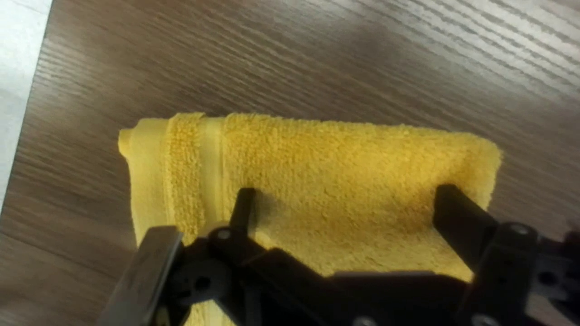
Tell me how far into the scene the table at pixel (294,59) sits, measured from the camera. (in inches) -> 6.2 inches
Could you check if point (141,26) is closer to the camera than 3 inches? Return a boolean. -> false
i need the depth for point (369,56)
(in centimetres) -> 15.7 centimetres
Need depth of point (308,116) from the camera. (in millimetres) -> 163 millimetres
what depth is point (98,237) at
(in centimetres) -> 18.2 centimetres
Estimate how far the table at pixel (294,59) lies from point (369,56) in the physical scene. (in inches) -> 1.4 inches
